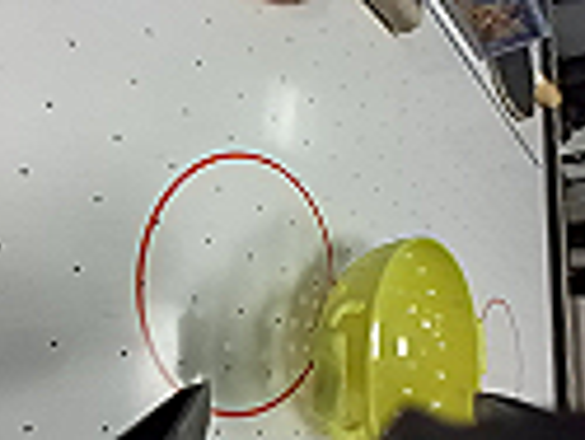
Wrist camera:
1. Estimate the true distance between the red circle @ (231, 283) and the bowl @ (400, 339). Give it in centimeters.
12.7 cm
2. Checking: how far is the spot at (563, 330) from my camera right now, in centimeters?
58.7 cm
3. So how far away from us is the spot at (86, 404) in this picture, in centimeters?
14.3 cm
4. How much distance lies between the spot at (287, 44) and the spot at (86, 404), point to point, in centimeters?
20.3 cm
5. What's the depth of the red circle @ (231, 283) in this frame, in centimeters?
19.4 cm
